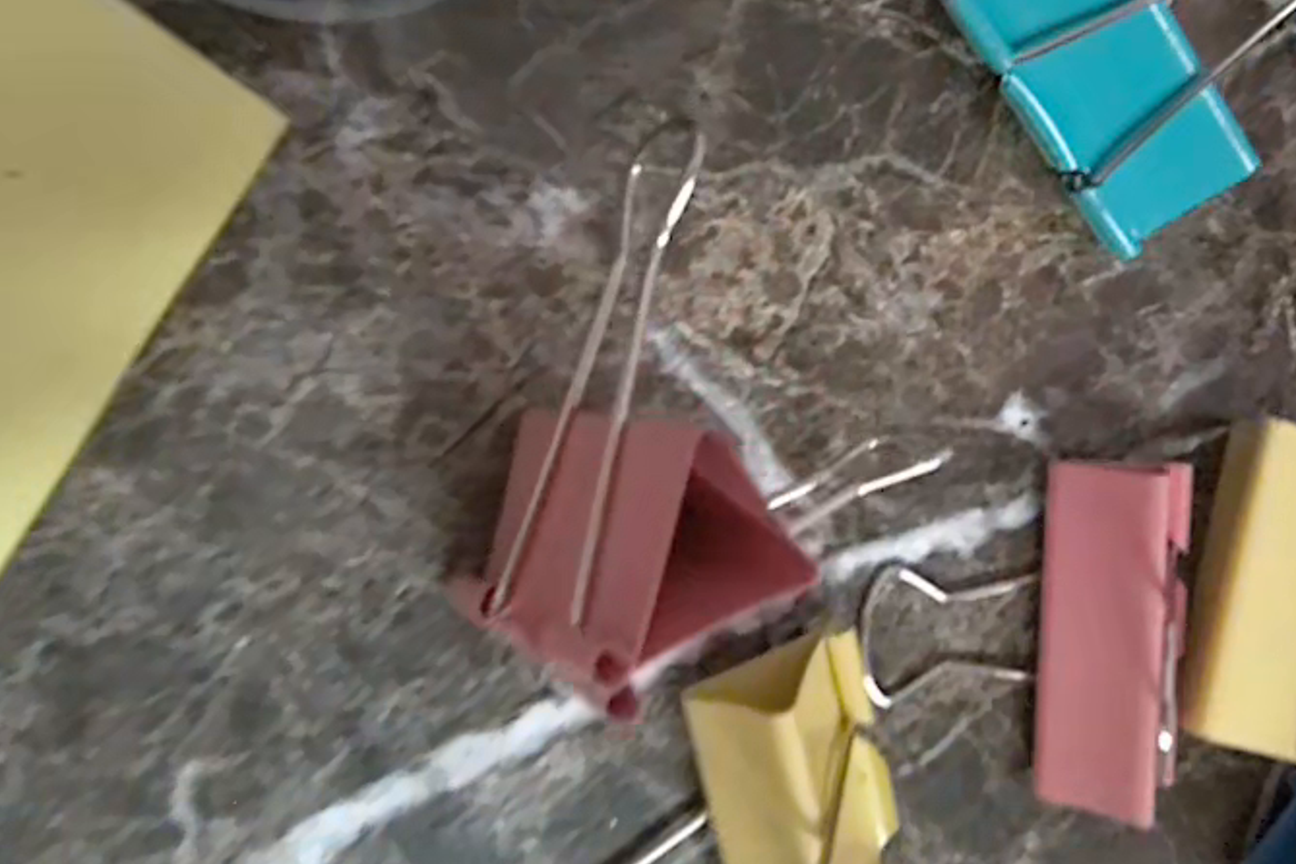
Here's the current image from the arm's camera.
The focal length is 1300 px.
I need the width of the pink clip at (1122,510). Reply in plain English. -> Best guess: 0.8 inches.
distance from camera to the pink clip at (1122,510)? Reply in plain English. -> That's 8.0 inches.
